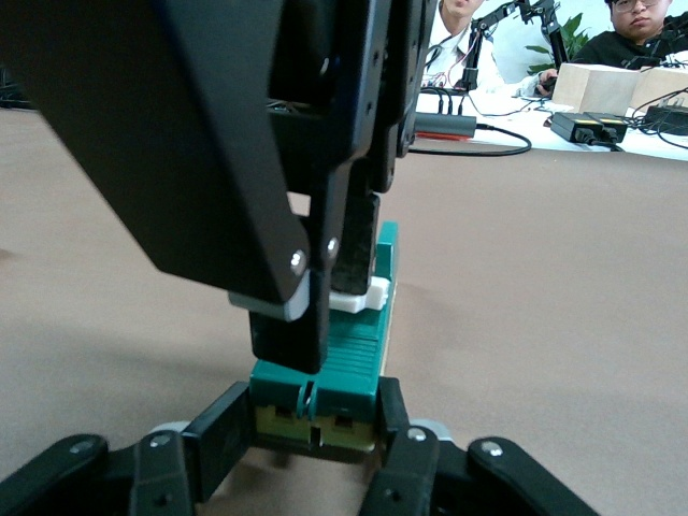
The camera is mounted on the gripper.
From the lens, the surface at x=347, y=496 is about 0.134 m away.
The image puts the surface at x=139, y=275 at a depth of 0.248 m.
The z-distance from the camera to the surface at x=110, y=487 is 0.101 m.
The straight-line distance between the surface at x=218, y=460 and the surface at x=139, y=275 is 0.160 m.
